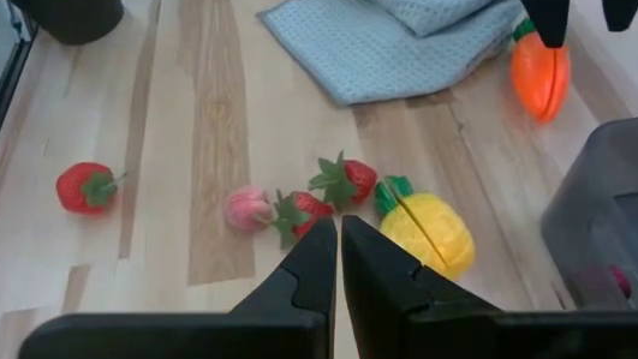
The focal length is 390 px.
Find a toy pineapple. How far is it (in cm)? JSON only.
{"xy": [429, 231], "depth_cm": 21.6}
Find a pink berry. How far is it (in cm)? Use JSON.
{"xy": [245, 208], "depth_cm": 25.9}
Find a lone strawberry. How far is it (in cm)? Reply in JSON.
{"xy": [87, 186], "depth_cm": 27.5}
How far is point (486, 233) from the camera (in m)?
0.255
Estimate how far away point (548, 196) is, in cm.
26.3
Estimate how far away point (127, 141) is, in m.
0.333
